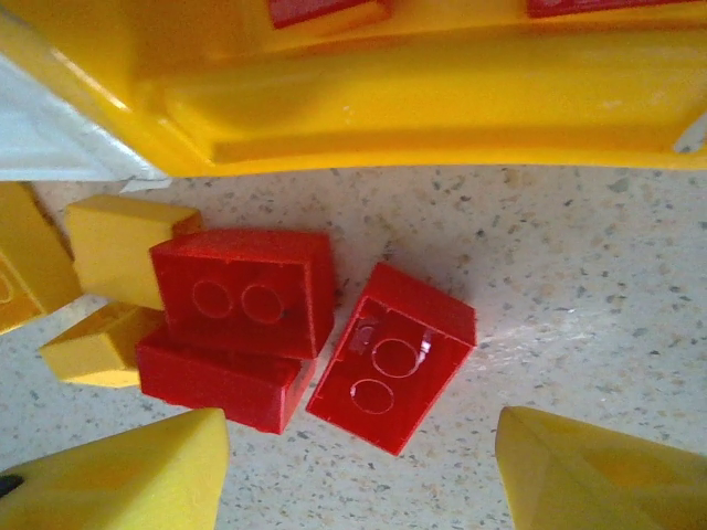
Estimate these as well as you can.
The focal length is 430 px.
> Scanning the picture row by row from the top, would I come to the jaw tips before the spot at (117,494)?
Yes.
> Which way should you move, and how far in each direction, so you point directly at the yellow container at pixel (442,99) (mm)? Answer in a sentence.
Shift 13 millimetres right and 66 millimetres up.
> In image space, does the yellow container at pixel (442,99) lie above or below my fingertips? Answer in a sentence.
The yellow container at pixel (442,99) appears above the fingertips in the 2D image.
